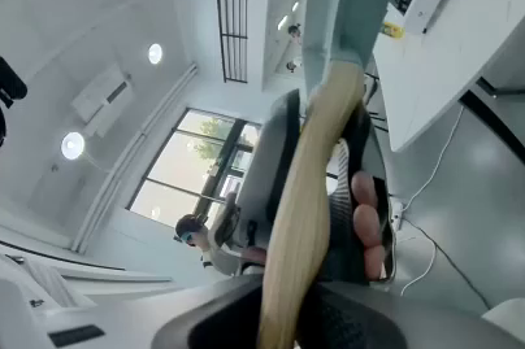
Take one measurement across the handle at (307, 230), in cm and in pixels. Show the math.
Real size ≈ 2.5 cm
Edge pixels: (274, 224), (327, 235)
Size in pixels = √((327 - 274)² + (235 - 224)²) = 54 px
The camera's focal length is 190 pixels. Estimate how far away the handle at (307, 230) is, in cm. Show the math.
Depth = focal length × real size / size in pixels = 190 × 2.5 / 54 = 8.8 cm
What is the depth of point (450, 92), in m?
0.323
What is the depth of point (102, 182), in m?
3.599
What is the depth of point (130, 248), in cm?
336.8
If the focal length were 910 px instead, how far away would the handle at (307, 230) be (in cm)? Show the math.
Depth = focal length × real size / size in pixels = 910 × 2.5 / 54 = 42.1 cm
